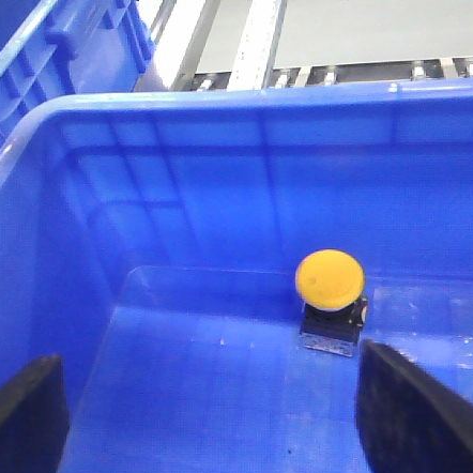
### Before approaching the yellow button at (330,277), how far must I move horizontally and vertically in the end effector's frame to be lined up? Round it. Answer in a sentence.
The alignment correction needed for the yellow button at (330,277) in the end effector's frame is 0.07 m to the right and 0.05 m down.

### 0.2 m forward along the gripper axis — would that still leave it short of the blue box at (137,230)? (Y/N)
Y

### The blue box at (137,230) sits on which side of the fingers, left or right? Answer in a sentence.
Compared with the jaws, the blue box at (137,230) is off to the left.

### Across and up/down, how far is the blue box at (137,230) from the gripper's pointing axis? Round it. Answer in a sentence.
The sideways and vertical offset from the gripper's axis to the blue box at (137,230) is 0.05 m to the left and 0.05 m down.

